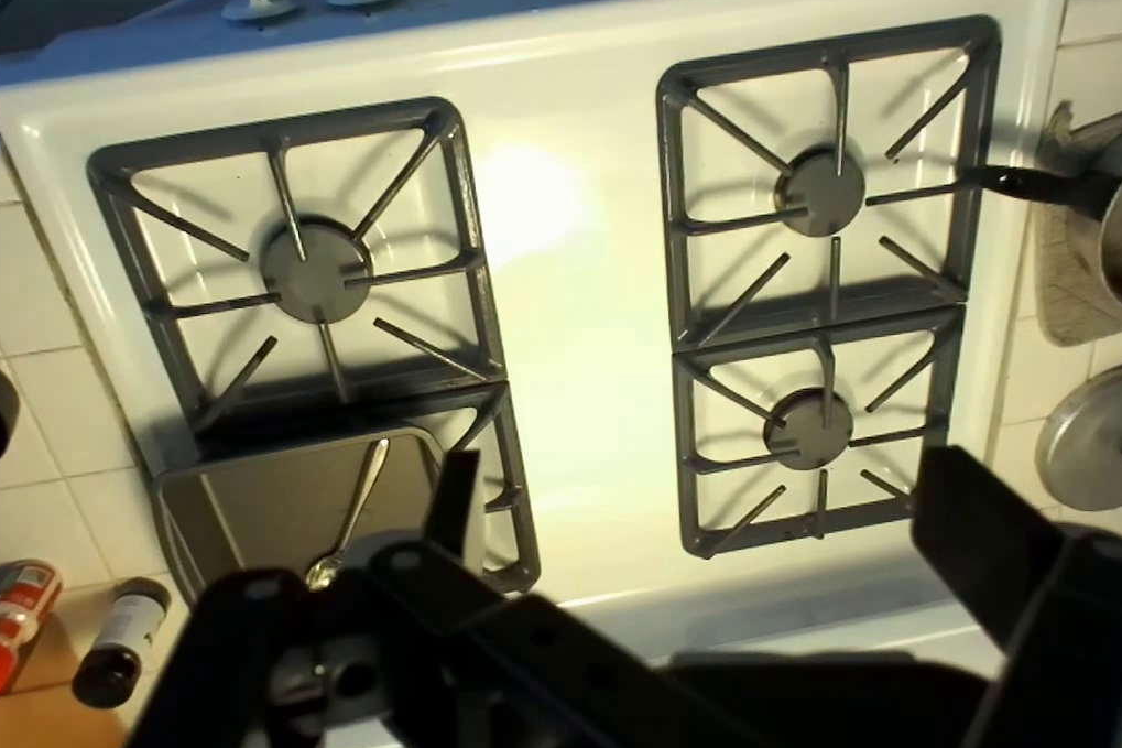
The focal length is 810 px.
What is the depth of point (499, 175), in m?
0.610
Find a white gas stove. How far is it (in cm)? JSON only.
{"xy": [591, 438], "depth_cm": 73.4}
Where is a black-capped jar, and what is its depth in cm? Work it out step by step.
Location: (124, 641)
Opposite edges: (92, 707), (153, 580)
Apparent size = √((153 - 92)² + (707 - 580)²) = 141 px
True size ≈ 11.5 cm
Depth = focal length · true size / apparent size = 810 · 11.5 / 141 = 66.1 cm
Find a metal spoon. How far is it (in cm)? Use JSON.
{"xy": [363, 494], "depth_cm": 69.1}
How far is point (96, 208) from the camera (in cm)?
57.1
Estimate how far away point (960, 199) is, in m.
0.657
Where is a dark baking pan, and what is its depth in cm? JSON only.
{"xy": [265, 505], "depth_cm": 68.2}
